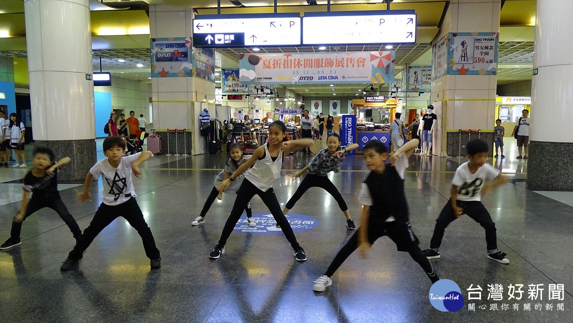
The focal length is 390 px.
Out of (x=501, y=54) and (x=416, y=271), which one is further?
(x=501, y=54)

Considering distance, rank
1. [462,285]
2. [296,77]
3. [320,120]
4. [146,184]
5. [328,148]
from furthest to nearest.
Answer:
[320,120] > [296,77] > [146,184] > [328,148] > [462,285]

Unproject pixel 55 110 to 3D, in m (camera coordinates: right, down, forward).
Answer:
(-5.47, -1.20, 9.26)

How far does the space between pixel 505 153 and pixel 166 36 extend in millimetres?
14878

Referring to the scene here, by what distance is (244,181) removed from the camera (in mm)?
4305

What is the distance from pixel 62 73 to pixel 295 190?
242 inches

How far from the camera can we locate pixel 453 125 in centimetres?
1505

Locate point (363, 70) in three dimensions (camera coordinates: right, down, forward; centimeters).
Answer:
(281, -330, 1424)

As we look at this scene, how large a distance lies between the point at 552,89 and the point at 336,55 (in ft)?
24.4

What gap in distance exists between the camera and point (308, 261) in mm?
4184

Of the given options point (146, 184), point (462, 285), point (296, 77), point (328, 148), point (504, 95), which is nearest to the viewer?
point (462, 285)

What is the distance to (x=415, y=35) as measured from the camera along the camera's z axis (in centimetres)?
952

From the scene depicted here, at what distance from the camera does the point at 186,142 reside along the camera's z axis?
16.4 m

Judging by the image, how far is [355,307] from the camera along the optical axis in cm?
317

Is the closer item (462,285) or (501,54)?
(462,285)

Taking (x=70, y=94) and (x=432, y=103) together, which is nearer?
(x=70, y=94)

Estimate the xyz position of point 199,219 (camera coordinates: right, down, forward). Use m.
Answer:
(-1.28, 0.85, 5.72)

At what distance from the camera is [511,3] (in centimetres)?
1467

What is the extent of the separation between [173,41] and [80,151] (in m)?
7.52

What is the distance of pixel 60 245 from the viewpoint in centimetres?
475

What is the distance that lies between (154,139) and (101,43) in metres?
5.14

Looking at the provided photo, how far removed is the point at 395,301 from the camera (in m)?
3.26

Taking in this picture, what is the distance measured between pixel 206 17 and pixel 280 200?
18.0 feet
